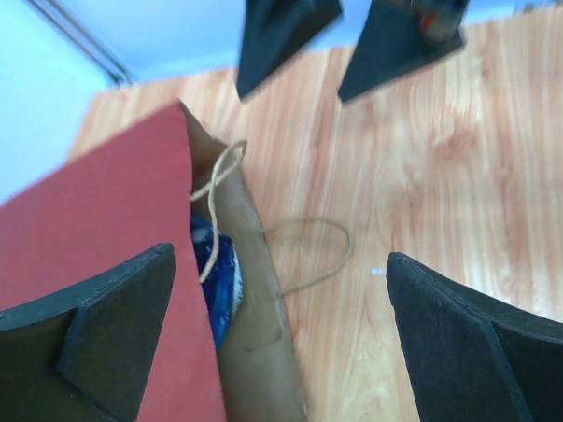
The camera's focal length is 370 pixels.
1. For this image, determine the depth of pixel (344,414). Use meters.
approximately 0.301 meters
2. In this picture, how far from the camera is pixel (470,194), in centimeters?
approximately 33.2 centimeters
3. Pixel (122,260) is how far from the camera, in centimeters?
approximately 29.1 centimeters
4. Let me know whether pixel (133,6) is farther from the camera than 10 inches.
yes
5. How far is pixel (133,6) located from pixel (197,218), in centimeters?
approximately 37.4 centimeters
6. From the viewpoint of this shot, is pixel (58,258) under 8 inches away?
no
